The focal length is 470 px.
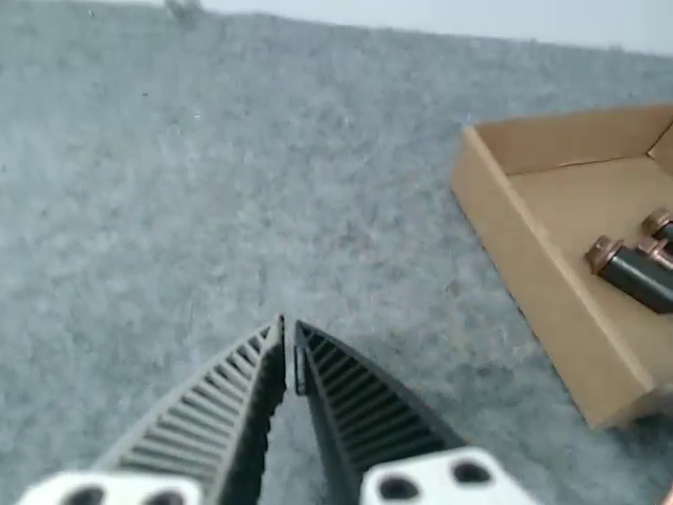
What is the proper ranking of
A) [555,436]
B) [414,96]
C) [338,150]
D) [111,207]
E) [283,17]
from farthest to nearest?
[283,17] > [414,96] > [338,150] > [111,207] > [555,436]

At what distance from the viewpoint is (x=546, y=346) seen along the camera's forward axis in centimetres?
21.4

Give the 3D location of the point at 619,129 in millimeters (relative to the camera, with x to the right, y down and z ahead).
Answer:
(175, -77, 294)

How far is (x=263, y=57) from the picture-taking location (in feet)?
1.23

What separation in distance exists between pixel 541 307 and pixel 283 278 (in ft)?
0.40

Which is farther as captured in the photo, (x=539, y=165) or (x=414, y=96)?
(x=414, y=96)

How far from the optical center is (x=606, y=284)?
9.64 inches

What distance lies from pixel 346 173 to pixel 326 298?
0.312ft

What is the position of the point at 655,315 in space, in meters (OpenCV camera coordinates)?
(0.157, 0.029, 0.234)

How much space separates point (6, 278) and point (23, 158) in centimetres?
9.5

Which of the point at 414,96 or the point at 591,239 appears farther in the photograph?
the point at 414,96

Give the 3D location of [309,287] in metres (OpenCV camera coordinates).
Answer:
(-0.013, 0.016, 0.232)

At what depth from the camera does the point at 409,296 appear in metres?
0.23

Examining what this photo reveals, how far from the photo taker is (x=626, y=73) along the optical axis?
390mm

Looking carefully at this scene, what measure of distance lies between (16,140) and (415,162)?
0.25m

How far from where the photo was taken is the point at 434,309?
8.99 inches

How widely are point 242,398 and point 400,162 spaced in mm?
230

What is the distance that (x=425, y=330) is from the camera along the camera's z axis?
0.22 meters

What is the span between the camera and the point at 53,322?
0.21 meters

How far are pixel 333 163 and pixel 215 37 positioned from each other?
18.4 centimetres

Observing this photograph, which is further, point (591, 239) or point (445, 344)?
point (591, 239)

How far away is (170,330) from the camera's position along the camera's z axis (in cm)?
21.4

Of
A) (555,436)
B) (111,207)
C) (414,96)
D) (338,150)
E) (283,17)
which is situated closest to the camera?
(555,436)
